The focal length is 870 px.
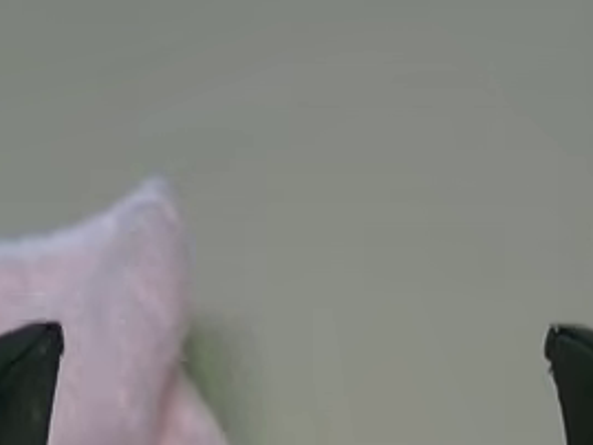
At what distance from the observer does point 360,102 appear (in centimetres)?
44.4

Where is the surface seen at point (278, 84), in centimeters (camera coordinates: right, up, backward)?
(-1.0, 7.3, -47.1)

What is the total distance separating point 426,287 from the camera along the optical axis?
0.330m

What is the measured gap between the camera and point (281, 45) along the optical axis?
0.509m

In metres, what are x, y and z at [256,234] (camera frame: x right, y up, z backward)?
(-0.017, -0.006, -0.371)

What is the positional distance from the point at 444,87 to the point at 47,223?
207 mm

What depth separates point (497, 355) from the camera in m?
0.299

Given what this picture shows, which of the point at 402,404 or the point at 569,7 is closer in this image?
the point at 402,404

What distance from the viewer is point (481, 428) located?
275mm

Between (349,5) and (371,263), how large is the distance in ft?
0.792

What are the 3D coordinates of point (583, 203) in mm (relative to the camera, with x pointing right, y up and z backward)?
(113, 7, -356)

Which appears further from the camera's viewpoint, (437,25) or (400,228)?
(437,25)

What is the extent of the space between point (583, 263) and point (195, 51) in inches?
10.97

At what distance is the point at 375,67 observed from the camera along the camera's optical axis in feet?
1.544

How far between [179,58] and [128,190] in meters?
0.134

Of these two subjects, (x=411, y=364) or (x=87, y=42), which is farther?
(x=87, y=42)

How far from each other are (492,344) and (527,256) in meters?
0.048

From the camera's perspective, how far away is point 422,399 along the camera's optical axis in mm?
287

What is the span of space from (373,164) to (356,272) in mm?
74

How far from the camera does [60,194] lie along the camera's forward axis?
0.419 metres

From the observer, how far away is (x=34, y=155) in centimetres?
45.2
